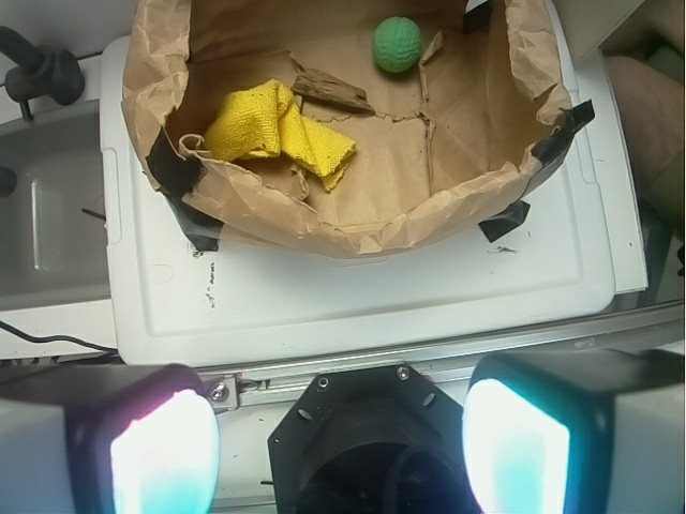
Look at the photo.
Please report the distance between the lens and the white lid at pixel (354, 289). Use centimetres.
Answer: 27.7
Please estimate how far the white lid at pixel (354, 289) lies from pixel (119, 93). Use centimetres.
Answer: 26.2
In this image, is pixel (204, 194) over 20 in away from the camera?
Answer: No
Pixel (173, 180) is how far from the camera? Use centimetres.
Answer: 17.0
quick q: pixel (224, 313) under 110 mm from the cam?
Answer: No
